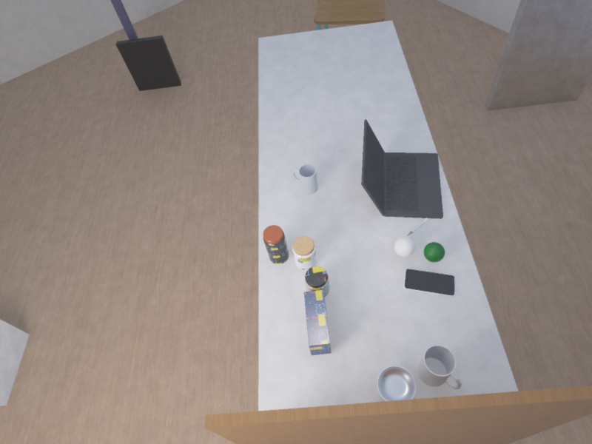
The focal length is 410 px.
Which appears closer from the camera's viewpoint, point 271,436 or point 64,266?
point 271,436

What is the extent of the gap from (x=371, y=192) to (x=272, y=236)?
0.376 metres

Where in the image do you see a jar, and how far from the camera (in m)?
[317, 280], 1.258 m

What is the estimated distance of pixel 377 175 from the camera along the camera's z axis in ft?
4.873

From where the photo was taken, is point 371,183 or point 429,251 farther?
point 371,183

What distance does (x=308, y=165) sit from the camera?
5.004 ft

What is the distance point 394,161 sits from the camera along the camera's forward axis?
1.601 meters

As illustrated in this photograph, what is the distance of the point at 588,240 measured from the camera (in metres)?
2.008

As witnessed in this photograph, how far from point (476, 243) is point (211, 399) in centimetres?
146.6

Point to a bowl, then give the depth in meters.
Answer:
[396,384], 1.152 meters

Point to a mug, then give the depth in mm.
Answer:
(438, 365), 1169 mm

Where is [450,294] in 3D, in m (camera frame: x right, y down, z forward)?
(0.481, 0.227, 1.278)

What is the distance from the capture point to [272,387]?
1187 mm

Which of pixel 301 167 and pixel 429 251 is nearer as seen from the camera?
pixel 429 251

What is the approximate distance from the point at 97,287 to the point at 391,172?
1622mm

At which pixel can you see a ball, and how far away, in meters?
[404, 247], 1.329 meters

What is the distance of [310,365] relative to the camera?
1210 millimetres

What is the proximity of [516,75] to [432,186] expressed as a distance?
134.9 cm

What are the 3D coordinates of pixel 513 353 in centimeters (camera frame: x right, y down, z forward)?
(92.9, 56.2, 175.2)

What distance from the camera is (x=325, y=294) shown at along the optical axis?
1.309 m

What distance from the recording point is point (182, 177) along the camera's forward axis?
2.538 metres
